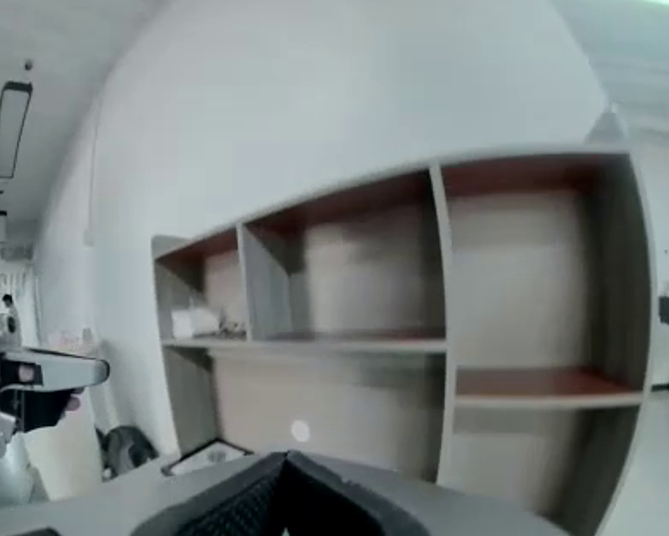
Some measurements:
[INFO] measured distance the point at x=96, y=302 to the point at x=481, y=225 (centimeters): 160.4
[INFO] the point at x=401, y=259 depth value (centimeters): 45.0
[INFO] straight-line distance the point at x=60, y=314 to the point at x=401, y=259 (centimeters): 262.8
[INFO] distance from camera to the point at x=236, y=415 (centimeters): 56.9
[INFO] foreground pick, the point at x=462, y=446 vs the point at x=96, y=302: point at x=462, y=446
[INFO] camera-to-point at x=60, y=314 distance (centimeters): 144.2
